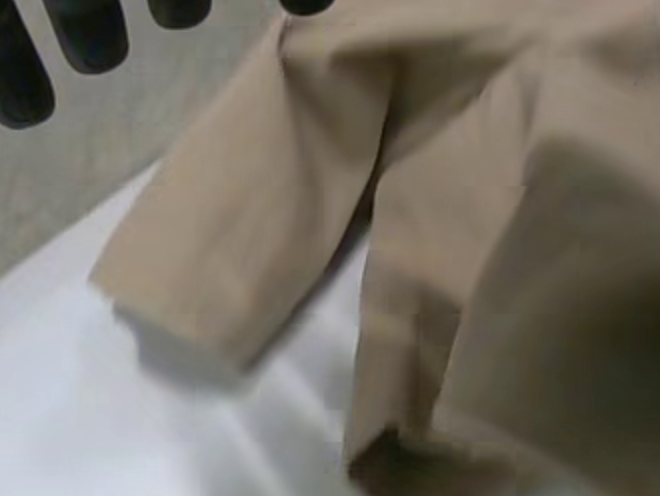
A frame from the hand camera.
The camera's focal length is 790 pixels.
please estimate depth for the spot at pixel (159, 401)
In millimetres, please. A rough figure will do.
298
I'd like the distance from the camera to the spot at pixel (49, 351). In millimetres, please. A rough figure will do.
406
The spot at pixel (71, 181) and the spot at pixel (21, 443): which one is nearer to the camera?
spot at pixel (21, 443)
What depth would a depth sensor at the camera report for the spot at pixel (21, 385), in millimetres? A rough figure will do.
387
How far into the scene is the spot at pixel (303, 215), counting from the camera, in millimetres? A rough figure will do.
304
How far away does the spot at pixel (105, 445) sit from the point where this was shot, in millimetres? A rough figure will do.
292
